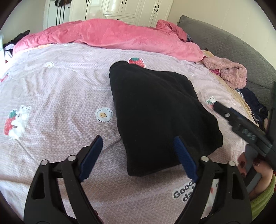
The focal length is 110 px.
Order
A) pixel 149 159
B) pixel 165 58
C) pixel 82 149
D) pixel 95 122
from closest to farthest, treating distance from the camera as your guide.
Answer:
1. pixel 82 149
2. pixel 149 159
3. pixel 95 122
4. pixel 165 58

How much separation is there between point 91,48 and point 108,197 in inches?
19.48

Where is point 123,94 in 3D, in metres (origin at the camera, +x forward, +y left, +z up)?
(0.169, 0.023, 0.024)

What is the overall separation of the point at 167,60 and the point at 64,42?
545 millimetres

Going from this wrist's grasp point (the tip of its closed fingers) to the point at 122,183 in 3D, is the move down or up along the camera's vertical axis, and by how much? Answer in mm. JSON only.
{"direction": "down", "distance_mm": 64}

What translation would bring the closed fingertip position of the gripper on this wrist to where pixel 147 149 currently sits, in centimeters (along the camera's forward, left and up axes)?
(-1.4, -1.1, -1.2)

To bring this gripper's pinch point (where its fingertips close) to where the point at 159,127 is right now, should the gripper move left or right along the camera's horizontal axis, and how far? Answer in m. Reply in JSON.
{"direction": "right", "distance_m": 0.028}

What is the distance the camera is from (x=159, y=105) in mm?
154

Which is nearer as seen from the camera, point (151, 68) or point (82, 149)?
point (82, 149)

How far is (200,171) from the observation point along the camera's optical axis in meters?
0.06

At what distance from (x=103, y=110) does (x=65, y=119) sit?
7.8 cm

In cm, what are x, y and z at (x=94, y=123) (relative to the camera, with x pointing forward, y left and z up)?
(17.9, 7.7, -2.4)

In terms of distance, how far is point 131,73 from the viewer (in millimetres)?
208

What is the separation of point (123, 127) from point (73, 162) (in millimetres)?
82

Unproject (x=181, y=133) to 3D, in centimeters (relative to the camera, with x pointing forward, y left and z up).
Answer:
(13.5, -6.1, -3.4)

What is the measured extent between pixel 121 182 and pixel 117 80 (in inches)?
7.06

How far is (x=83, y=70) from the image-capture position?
0.26m

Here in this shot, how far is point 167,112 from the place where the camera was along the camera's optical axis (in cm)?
14.9

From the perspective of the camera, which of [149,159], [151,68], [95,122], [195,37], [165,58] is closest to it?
[149,159]

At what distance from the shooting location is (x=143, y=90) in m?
0.17

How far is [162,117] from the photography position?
143mm

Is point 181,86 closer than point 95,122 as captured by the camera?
No

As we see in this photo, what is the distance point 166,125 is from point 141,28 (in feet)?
1.67

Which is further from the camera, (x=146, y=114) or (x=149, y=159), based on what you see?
(x=146, y=114)

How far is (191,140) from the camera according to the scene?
0.14 metres

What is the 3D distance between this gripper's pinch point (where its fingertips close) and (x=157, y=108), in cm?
5.0

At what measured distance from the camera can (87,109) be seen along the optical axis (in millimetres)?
192
